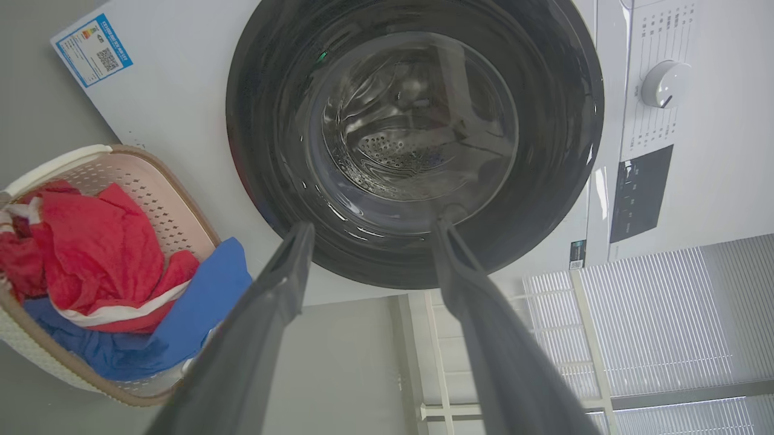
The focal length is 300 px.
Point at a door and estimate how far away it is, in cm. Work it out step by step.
Pixel: (544, 121)
Edges: (230, 144), (598, 144)
Span in the image = 598 - 230 = 368 px
True span ≈ 49.1 cm
Distance from the camera = focal length × true span / span in the image = 300 × 49.1 / 368 = 40.0 cm
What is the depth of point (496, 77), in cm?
37.0
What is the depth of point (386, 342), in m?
1.60
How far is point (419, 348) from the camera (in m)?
1.97
